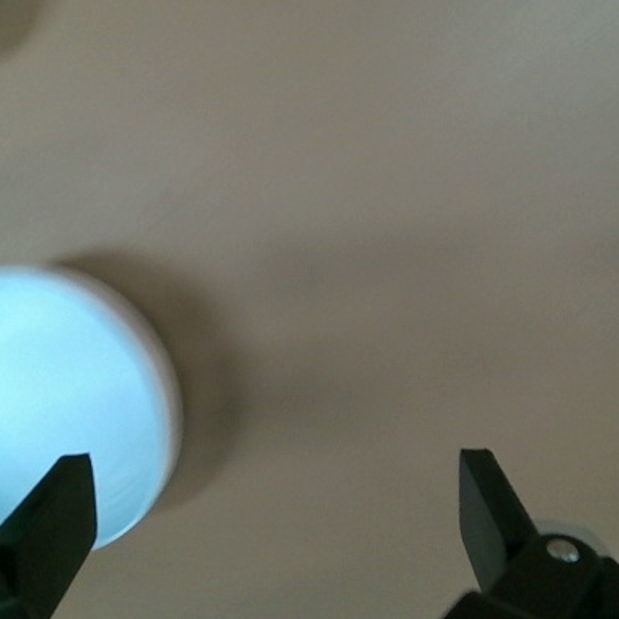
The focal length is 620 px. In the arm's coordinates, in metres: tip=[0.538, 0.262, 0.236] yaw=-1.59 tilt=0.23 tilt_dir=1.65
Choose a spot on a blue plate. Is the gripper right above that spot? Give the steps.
Blue plate: at (27, 403)
Going straight down, the gripper lands at: (383, 282)
Gap right in the picture: about -0.237 m
Gap up in the picture: about -0.087 m
Picture right, in the arm's axes = (cos(yaw), sin(yaw)) = (cos(-1.59), sin(-1.59)) = (-0.019, -1.000)
Picture up, in the arm's axes = (-sin(yaw), cos(yaw)) = (1.000, -0.019)
Move = gap right * picture right + gap up * picture up = -0.237 * (-0.019, -1.000) + (-0.087) * (1.000, -0.019) = (-0.082, 0.239) m
New position = tip + move = (0.538, 0.262) + (-0.082, 0.239) = (0.456, 0.501) m
Length of the move = sqrt((-0.082)^2 + 0.239^2) = 0.253 m
Lined up (within 0.02 m)? 0.253 >= 0.02, so no
